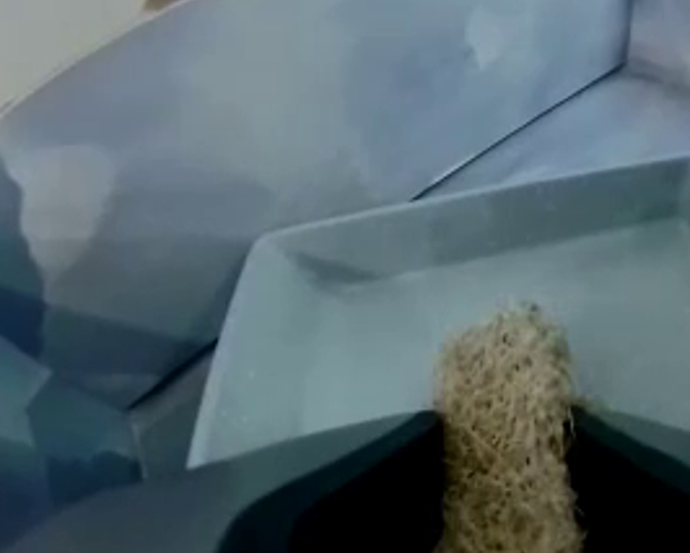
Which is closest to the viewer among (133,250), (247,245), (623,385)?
(623,385)

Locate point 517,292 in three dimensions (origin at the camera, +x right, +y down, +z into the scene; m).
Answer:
(0.069, 0.008, 0.150)

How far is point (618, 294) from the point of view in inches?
5.05

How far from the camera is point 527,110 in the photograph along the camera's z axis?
20.8 cm

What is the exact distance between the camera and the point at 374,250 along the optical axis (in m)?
0.17

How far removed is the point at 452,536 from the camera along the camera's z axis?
0.09 m

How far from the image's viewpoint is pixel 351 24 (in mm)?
138

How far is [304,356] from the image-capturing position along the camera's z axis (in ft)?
0.56

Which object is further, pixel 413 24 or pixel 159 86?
pixel 413 24

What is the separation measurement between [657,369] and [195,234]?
18.3 cm

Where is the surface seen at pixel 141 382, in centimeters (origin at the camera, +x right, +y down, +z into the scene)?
(-9.8, 5.1, 19.3)

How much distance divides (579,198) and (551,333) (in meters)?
0.08

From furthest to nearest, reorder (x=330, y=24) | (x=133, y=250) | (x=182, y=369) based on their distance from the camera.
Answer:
(x=182, y=369) > (x=133, y=250) > (x=330, y=24)

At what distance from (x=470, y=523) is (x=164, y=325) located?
149 millimetres

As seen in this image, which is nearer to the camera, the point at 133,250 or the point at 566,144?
the point at 133,250

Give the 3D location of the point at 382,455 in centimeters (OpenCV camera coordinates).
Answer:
(0.6, 3.7, 7.9)

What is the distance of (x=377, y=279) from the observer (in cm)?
18.3

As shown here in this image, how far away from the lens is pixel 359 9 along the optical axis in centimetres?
13.6

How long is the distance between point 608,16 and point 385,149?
0.628 feet

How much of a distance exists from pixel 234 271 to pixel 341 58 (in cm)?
10.2

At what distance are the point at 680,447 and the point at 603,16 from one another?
26.9cm

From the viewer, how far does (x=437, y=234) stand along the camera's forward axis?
0.16 meters

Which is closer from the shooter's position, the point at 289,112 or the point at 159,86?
the point at 159,86
